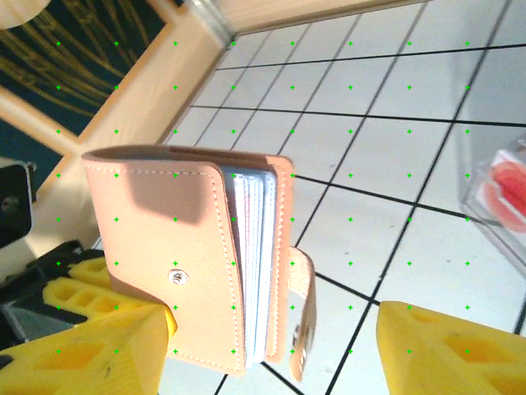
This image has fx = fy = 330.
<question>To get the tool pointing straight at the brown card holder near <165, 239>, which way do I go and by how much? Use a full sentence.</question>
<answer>Getting the TCP in line with the brown card holder near <165, 239> takes 1.6 in left and 0.1 in up.</answer>
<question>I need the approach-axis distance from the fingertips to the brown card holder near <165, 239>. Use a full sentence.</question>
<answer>Only counting the approach direction, the brown card holder near <165, 239> is forward of the fingertip plane by 1.5 in.</answer>
